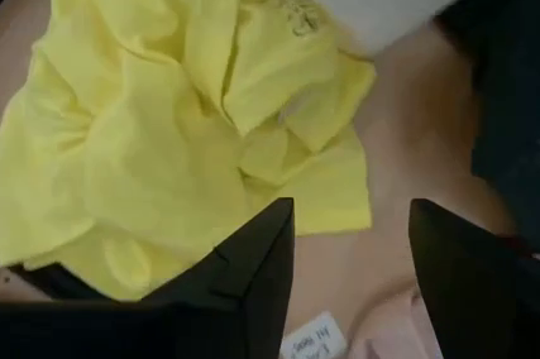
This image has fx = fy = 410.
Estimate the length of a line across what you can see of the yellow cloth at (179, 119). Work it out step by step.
Actual size ≈ 24.4 cm
Opposite edges: (31, 71), (365, 180)
Size in pixels = √((365 - 31)² + (180 - 71)²) = 351 px
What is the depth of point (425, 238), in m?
0.092
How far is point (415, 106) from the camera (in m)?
0.344
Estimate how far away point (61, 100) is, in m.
0.251
